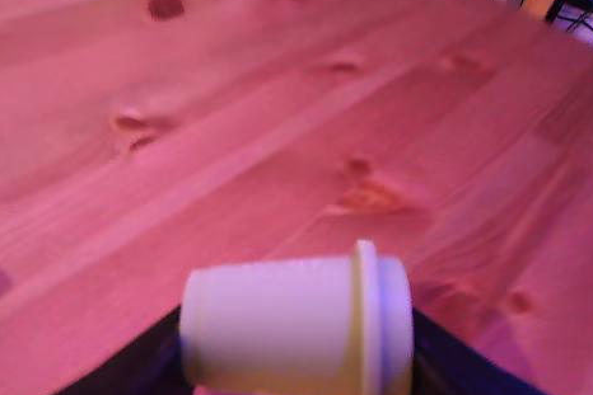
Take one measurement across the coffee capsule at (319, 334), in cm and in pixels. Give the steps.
Real size ≈ 4.3 cm
Edges: (180, 334), (412, 334)
Size in the image = 412 − 180 = 232 px
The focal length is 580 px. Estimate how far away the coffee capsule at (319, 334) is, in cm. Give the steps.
Distance from the camera = focal length × real size ÷ size in the image = 580 × 4.3 ÷ 232 = 10.8 cm
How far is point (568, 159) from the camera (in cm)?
37.7
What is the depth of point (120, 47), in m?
0.363
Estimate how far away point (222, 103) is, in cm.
34.3
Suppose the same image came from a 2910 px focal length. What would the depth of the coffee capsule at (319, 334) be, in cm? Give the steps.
Distance from the camera = focal length × real size ÷ size in the image = 2910 × 4.3 ÷ 232 = 53.9 cm
